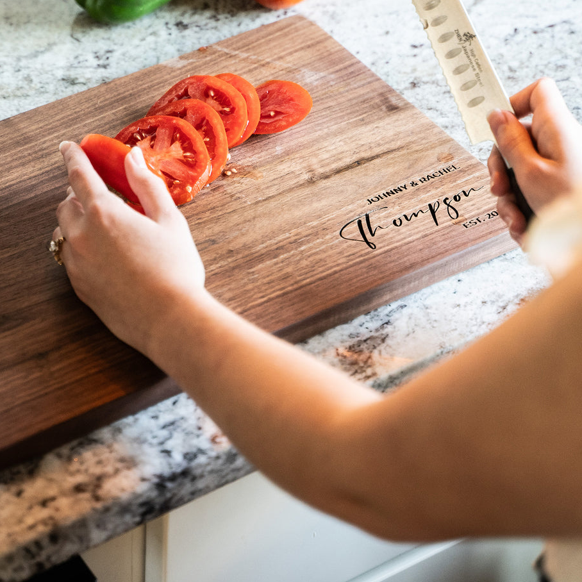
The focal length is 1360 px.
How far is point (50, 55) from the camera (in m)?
1.213
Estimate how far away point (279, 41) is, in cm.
116.2
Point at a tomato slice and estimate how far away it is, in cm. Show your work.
Location: (213, 98)
Edges: (172, 85), (247, 118)
Span in pixels = √((247 - 172)² + (118 - 85)²) = 82 px
True span ≈ 6.3 cm
Depth = focal length × true span / span in pixels = 1360 × 6.3 / 82 = 104.5 cm
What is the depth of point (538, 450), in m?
0.665
